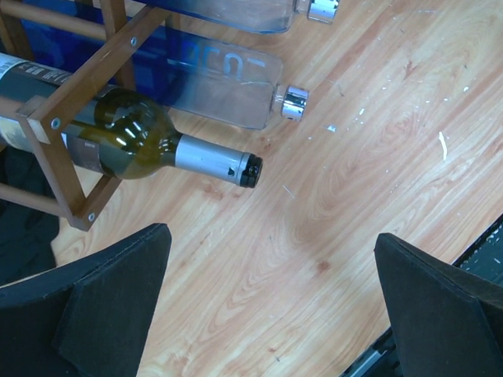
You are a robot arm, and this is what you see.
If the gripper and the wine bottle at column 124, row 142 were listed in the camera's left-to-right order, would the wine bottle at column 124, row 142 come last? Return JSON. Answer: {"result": "no"}
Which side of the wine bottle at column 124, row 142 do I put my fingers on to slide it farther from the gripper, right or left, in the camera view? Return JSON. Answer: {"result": "right"}
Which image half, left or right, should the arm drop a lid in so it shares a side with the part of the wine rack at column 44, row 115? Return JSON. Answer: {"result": "left"}
